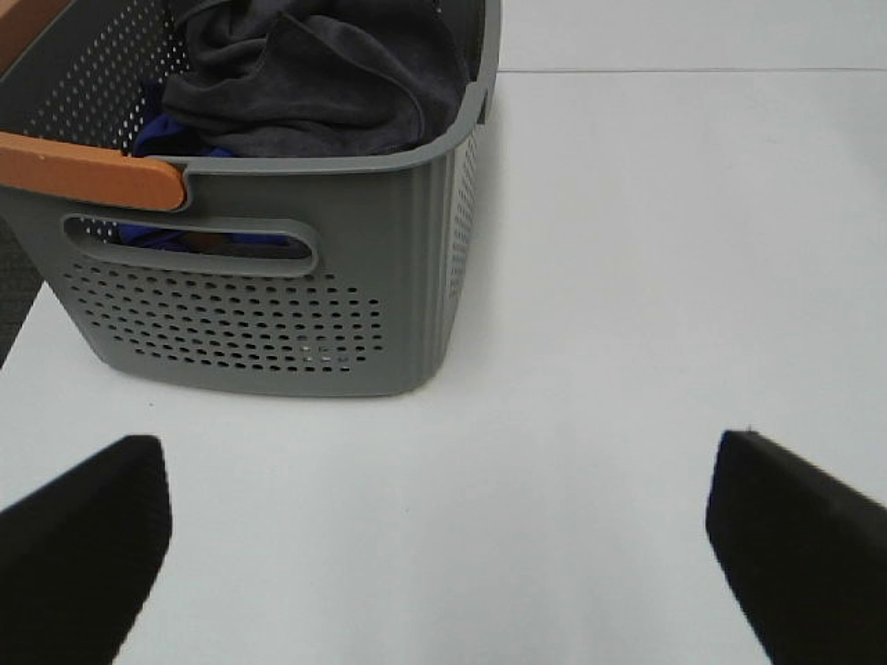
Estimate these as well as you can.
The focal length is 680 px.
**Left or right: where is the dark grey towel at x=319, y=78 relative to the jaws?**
Left

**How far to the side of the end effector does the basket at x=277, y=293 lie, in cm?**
Left: 7.9 cm

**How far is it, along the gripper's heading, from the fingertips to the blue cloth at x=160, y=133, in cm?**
About 40.3 cm

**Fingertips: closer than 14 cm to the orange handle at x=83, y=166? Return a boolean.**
False

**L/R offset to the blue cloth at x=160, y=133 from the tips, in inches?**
Left: 7.6 in

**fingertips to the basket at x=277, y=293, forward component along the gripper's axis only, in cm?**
About 22.5 cm

